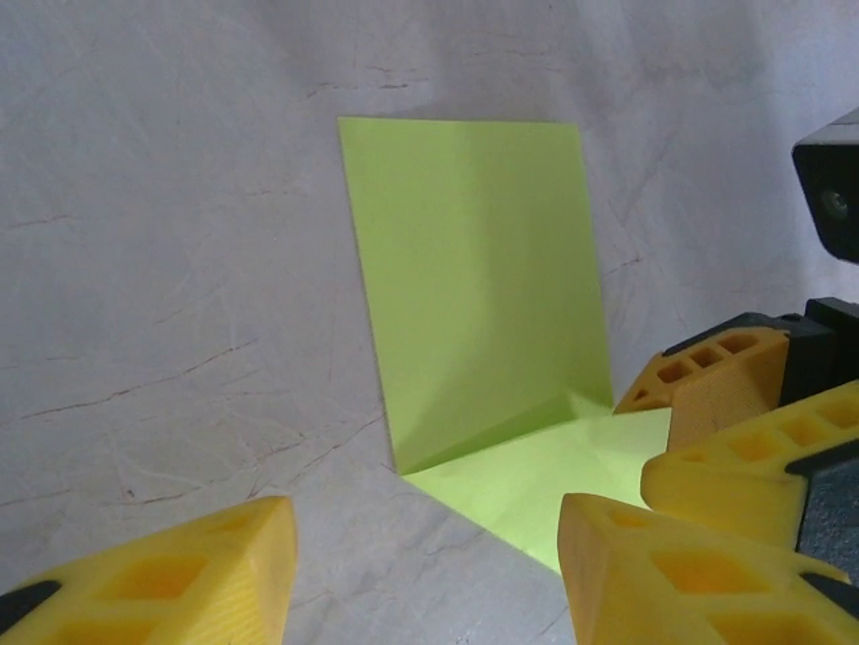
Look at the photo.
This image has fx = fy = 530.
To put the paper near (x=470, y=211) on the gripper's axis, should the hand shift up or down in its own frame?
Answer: up
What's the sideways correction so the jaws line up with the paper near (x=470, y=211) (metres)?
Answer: 0.014 m to the right
